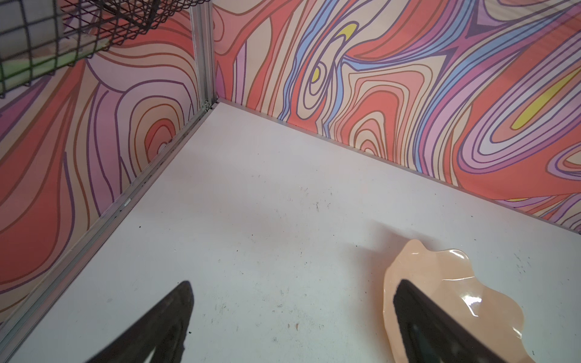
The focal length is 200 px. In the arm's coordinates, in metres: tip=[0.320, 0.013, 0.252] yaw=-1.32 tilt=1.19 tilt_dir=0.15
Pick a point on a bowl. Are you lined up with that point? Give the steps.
Bowl: at (440, 283)
Going straight down, the gripper lands at: (243, 343)
Gap right in the picture ≈ 0.336 m
Gap up in the picture ≈ 0.082 m
Picture right, in the arm's axes = (cos(yaw), sin(yaw)) = (cos(-1.32), sin(-1.32)) = (0.248, -0.969)
Picture up, in the arm's axes = (-sin(yaw), cos(yaw)) = (0.969, 0.248)
Move = gap right * picture right + gap up * picture up = 0.336 * (0.248, -0.969) + 0.082 * (0.969, 0.248) = (0.163, -0.305) m
Goal = tip + move = (0.320, 0.013) + (0.163, -0.305) = (0.483, -0.292) m
Distance to move = sqrt(0.163^2 + (-0.305)^2) = 0.346 m
Lined up (within 0.02 m)? 0.346 >= 0.02, so no
